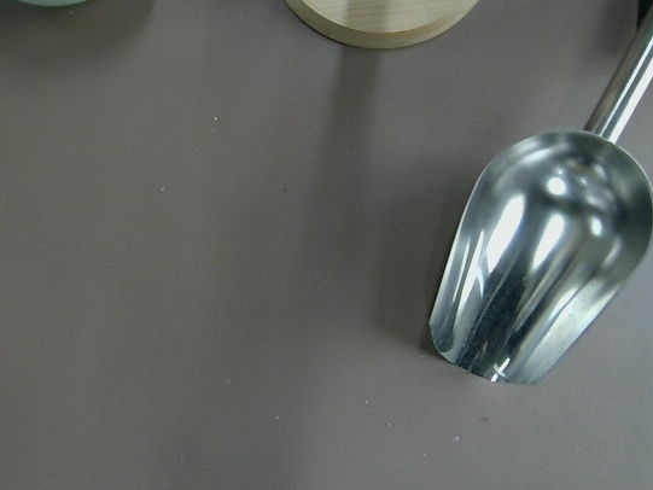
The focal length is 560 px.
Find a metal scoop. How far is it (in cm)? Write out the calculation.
Pixel: (555, 229)
Opposite edges: (522, 141), (646, 248)
Apparent size = √((646 - 522)² + (248 - 141)²) = 164 px
Real size ≈ 8.7 cm
Depth = focal length × real size / apparent size = 560 × 8.7 / 164 = 29.7 cm
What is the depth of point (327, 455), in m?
0.334
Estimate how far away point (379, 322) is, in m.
0.343
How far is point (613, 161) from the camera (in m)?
0.301
